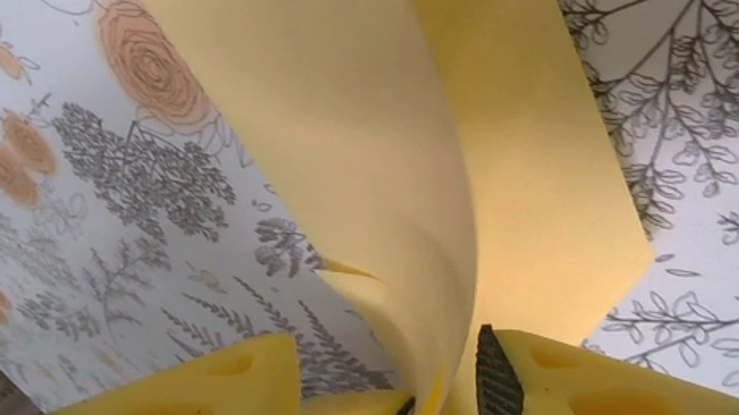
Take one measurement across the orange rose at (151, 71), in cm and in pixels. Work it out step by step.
Actual size ≈ 4.0 cm
Edges: (106, 8), (194, 131)
Size in pixels = √((194 − 106)² + (131 − 8)²) = 151 px
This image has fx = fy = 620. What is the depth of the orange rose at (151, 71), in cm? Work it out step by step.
Distance = focal length × actual size / size in pixels = 620 × 4.0 / 151 = 16.4 cm
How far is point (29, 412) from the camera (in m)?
0.608
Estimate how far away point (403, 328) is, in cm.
16.6
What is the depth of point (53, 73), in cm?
19.9
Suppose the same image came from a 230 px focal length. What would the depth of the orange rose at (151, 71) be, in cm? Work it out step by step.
Distance = focal length × actual size / size in pixels = 230 × 4.0 / 151 = 6.1 cm
